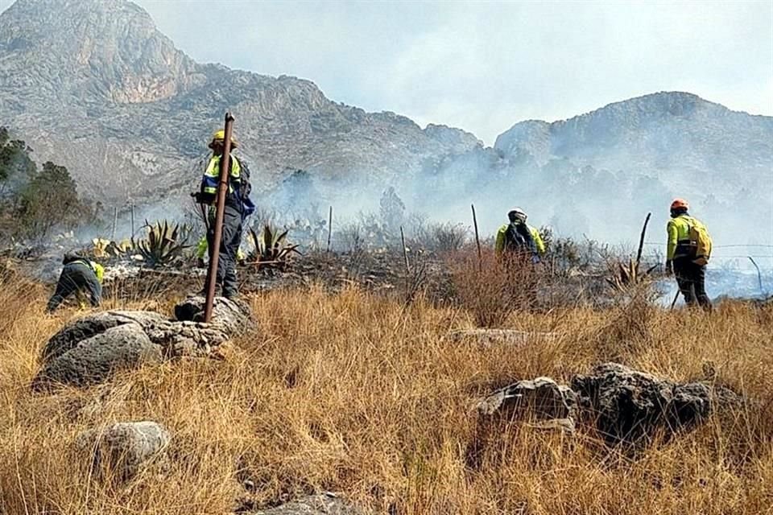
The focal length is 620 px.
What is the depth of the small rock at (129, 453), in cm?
254.3
